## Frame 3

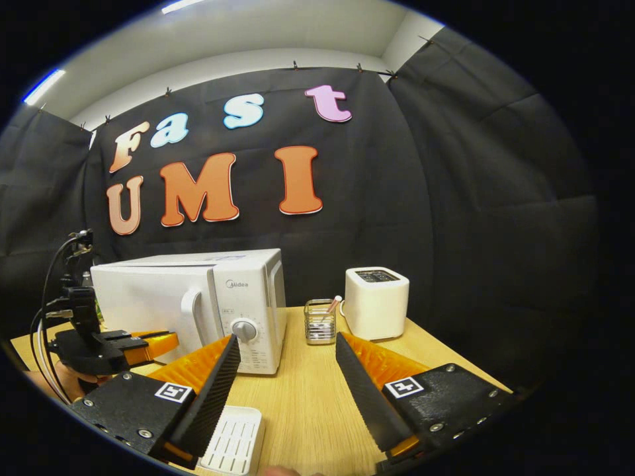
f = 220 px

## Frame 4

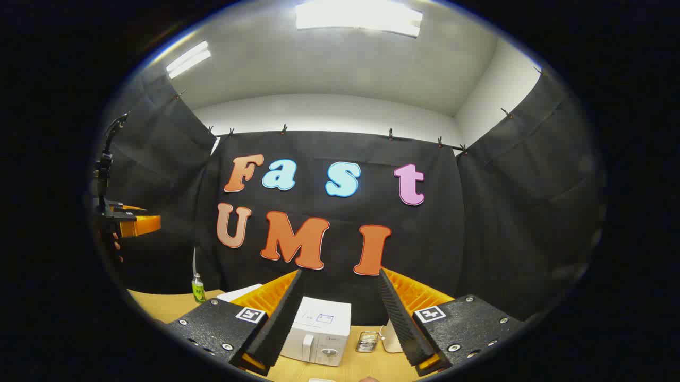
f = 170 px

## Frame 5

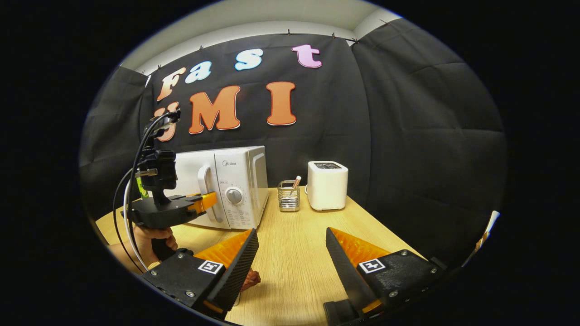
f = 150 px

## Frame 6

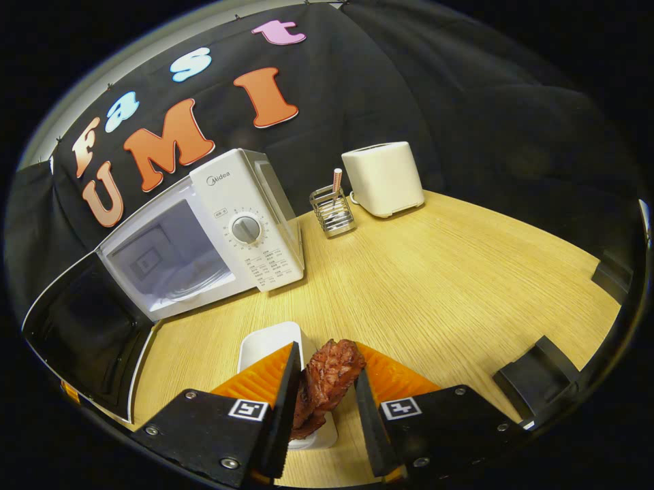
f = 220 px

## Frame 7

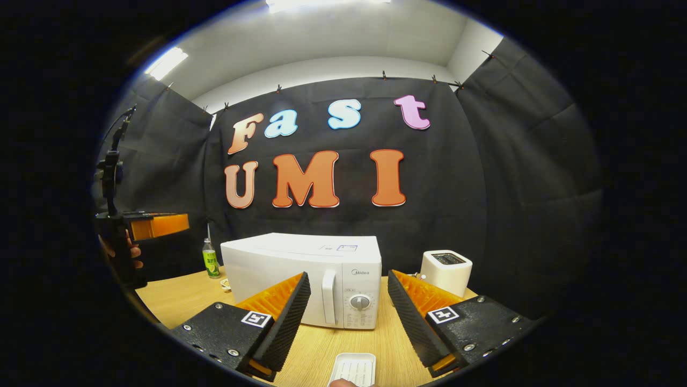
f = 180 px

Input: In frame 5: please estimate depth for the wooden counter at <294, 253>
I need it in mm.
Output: 256 millimeters
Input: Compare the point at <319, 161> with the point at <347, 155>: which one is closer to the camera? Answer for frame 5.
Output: the point at <319, 161>
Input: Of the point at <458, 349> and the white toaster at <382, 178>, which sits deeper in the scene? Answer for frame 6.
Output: the white toaster at <382, 178>
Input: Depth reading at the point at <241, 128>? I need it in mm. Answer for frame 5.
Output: 704 millimeters
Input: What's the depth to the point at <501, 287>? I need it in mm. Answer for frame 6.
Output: 173 millimeters
